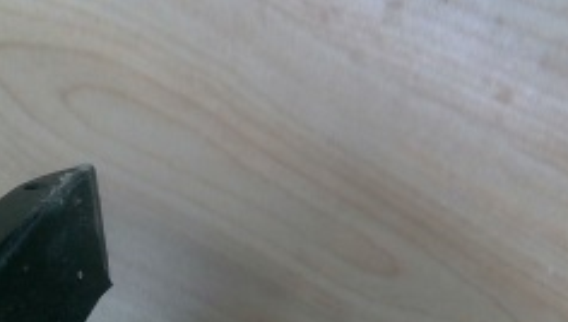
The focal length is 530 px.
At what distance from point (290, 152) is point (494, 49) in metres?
0.064

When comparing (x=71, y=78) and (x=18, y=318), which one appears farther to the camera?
(x=71, y=78)

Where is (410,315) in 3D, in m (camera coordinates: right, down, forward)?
(0.038, 0.047, 0.154)

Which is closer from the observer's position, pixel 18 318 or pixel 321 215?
pixel 18 318

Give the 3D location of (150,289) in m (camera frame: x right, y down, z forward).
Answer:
(-0.038, 0.037, 0.152)

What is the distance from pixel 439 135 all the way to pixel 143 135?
8.2 centimetres

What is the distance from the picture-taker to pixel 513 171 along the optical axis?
0.148 meters

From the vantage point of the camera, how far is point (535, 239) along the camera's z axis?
0.151 metres

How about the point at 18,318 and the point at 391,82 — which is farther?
the point at 391,82

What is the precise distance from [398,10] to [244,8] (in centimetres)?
4.1

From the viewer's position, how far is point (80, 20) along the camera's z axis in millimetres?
139

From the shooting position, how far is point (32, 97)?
0.142 metres

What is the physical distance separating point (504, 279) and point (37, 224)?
131mm

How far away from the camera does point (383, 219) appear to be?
0.150 meters

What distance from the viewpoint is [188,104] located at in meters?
0.144

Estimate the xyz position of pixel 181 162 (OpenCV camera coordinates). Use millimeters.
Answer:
(-28, 0, 146)

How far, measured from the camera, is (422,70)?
143 mm

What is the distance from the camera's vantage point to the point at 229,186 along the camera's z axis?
147mm

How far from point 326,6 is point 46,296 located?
100 mm

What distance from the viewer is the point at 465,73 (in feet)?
0.471
